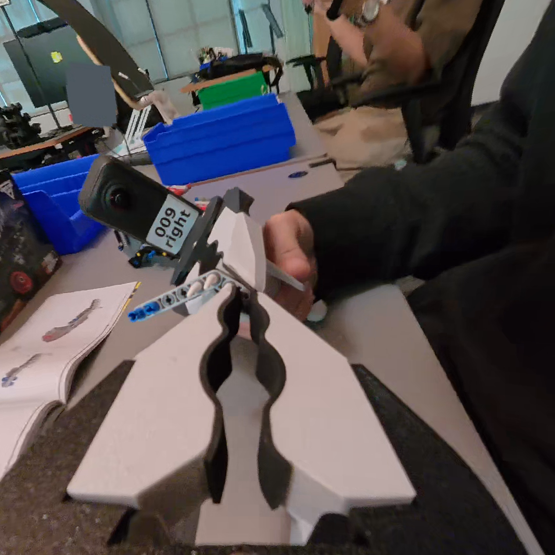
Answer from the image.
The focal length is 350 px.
* **measured depth of the surface at (289, 50):** 553.0 cm
* **the surface at (510, 84) camera range:** 31.6 cm
* **straight-line distance the surface at (289, 50) to the surface at (240, 422):** 617.6 cm
* **3D distance between the surface at (5, 490) and the surface at (510, 84):** 38.7 cm
* **the surface at (5, 490) distance from lens:** 5.4 cm
* **the surface at (51, 306) distance to camera:** 41.4 cm
